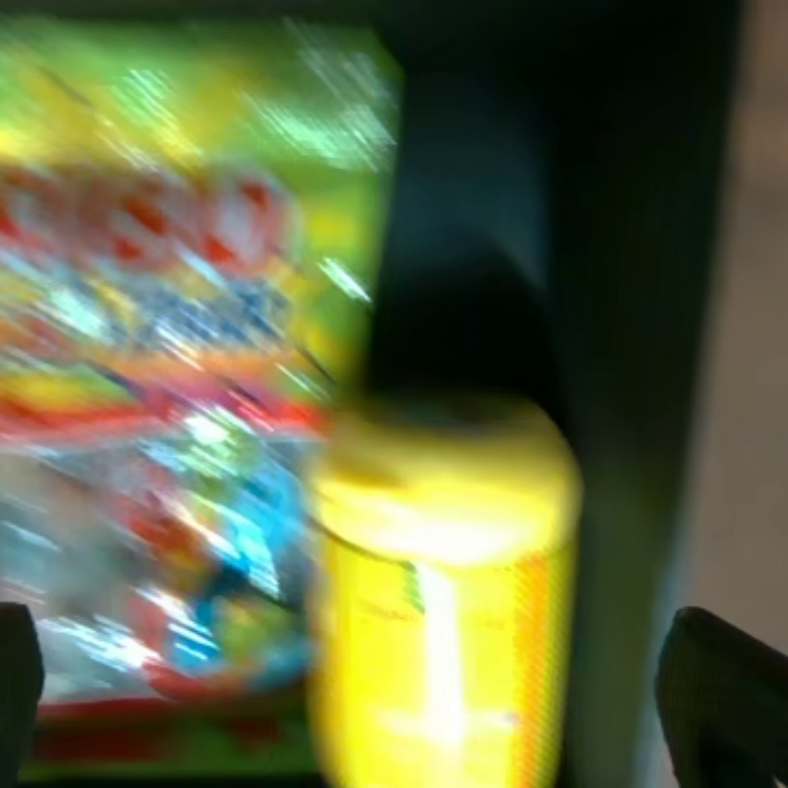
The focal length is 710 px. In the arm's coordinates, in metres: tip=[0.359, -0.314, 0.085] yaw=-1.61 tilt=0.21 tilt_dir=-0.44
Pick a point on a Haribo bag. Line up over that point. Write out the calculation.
Haribo bag: at (53, 209)
Spot straight below the gripper: (320, 507)
Offset right in the picture ≈ -0.053 m
Offset up in the picture ≈ 0.055 m
Picture right, in the arm's axes = (cos(yaw), sin(yaw)) = (cos(-1.61), sin(-1.61)) = (-0.039, -0.999)
Picture up, in the arm's axes = (-sin(yaw), cos(yaw)) = (0.999, -0.039)
Move = offset right × picture right + offset up × picture up = -0.053 × (-0.039, -0.999) + 0.055 × (0.999, -0.039) = (0.057, 0.051) m
Target = tip + move = (0.359, -0.314) + (0.057, 0.051) = (0.416, -0.263) m
Length of the move = √(0.057² + 0.051²) = 0.076 m
Lined up before moving (within 0.02 m)? 0.076 ≥ 0.02, so no
